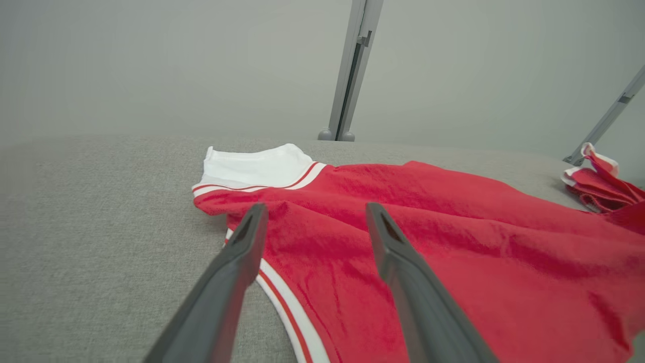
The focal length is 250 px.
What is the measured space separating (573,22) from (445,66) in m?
0.386

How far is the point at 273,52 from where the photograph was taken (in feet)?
1.879

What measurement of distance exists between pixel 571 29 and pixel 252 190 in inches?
39.08

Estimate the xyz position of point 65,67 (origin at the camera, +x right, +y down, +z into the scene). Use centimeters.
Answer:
(-56.9, -27.6, 50.6)

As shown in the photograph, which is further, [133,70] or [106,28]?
[133,70]

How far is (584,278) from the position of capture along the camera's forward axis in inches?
8.31

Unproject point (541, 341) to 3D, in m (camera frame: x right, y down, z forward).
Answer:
(0.157, 0.107, 0.168)

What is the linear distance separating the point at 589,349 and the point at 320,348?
199 mm

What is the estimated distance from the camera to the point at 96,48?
0.498 m

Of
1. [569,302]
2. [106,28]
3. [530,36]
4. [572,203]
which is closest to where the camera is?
[569,302]

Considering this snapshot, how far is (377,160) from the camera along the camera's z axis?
0.365 metres

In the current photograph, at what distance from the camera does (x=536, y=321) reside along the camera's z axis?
178 millimetres

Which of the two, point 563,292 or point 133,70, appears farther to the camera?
point 133,70

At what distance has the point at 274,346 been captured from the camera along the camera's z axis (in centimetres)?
14.9

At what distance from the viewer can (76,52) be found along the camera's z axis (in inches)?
19.45

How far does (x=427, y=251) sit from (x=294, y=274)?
0.121 m

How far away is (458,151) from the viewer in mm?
456

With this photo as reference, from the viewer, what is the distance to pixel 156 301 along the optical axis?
0.158 metres

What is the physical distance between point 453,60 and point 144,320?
819 millimetres

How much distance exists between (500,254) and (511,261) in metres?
0.011

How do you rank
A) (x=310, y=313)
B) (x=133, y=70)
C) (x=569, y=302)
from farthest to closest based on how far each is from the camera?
(x=133, y=70), (x=569, y=302), (x=310, y=313)

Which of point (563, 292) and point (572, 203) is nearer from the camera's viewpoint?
point (563, 292)

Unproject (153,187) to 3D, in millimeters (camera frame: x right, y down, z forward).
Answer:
(-173, -6, 247)
